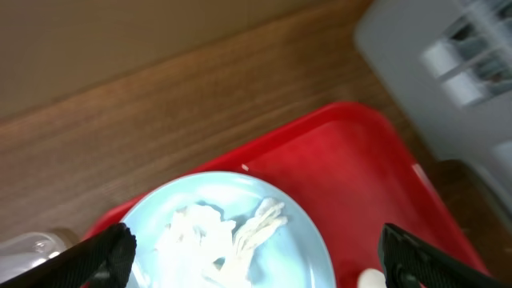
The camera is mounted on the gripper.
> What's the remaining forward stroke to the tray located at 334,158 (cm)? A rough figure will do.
Approx. 14 cm
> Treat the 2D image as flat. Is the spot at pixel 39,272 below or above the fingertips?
Below
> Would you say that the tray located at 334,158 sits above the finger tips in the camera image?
Yes
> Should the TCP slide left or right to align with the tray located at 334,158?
Right
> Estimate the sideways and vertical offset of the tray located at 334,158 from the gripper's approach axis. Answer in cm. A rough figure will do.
7 cm right, 5 cm down
